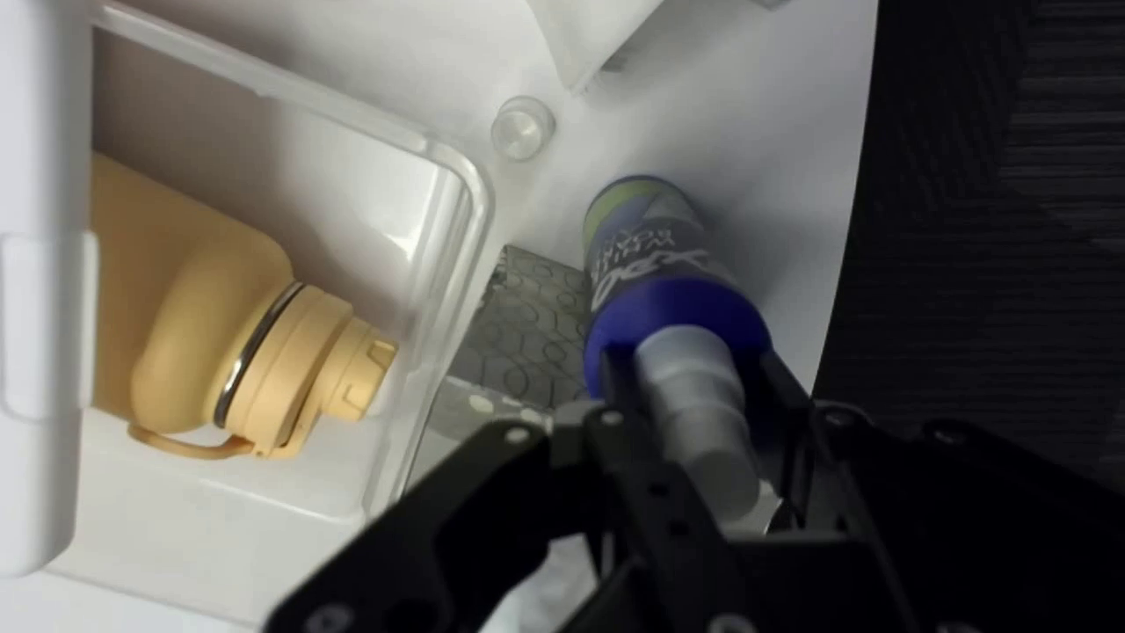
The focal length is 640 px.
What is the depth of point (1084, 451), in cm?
120.1
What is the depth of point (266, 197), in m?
0.297
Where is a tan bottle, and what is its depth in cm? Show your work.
Pixel: (235, 350)
Opposite edges: (152, 445), (256, 231)
Apparent span = √((256 − 152)² + (445 − 231)²) = 238 px
Physical span ≈ 9.2 cm
Depth = focal length × physical span ÷ apparent span = 640 × 9.2 ÷ 238 = 24.7 cm
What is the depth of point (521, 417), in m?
0.183
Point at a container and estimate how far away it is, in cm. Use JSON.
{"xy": [205, 533], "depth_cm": 37.6}
